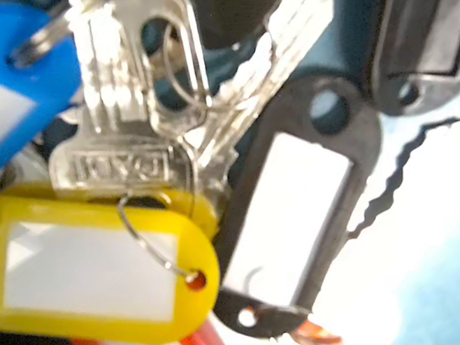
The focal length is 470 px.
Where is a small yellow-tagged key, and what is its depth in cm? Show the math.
Location: (44, 266)
Edges: (73, 338), (84, 203)
Span in the image = √((84 − 73)² + (338 − 203)²) = 135 px
Real span ≈ 2.3 cm
Distance = focal length × real span ÷ span in the image = 470 × 2.3 ÷ 135 = 8.0 cm
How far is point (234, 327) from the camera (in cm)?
9.0
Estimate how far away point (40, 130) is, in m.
0.073
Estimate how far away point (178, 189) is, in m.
0.080
